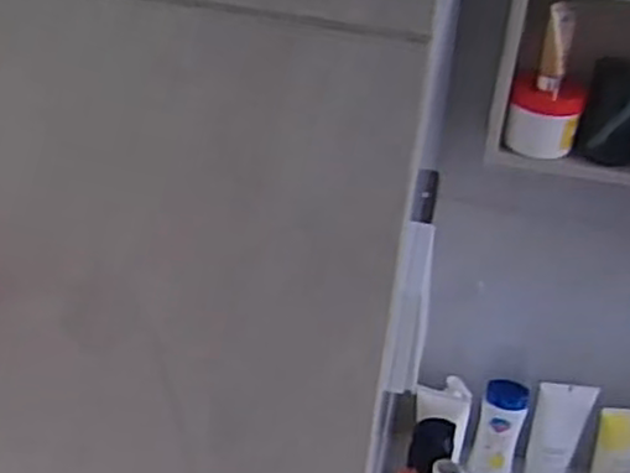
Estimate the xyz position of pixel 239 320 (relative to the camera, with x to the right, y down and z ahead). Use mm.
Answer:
(-36, 40, 430)

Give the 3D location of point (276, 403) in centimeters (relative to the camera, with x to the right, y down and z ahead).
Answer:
(-1.9, 8.5, 45.1)

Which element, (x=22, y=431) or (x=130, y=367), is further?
(x=22, y=431)

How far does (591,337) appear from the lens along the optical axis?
1274 mm

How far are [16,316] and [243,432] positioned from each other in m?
0.134

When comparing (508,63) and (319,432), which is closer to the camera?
(319,432)

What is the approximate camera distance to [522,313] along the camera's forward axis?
1.314m

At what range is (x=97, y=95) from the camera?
0.392 m

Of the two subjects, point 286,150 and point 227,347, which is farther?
point 227,347

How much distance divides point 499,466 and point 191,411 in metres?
0.896

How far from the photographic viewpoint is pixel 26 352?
0.487 meters

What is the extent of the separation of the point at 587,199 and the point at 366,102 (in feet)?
2.879

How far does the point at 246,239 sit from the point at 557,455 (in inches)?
39.29

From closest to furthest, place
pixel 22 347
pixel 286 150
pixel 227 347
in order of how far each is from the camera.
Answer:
pixel 286 150 < pixel 227 347 < pixel 22 347

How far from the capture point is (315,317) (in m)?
0.421

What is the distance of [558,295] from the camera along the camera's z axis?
127.6cm

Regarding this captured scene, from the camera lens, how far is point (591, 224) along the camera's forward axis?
1197 millimetres

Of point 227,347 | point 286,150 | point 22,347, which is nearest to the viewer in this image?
point 286,150

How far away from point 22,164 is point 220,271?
0.105 meters

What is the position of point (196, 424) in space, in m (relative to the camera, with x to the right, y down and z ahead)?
(-0.064, 0.101, 0.480)

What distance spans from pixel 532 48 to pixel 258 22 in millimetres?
623

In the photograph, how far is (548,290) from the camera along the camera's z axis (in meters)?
1.279

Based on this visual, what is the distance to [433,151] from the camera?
3.534ft
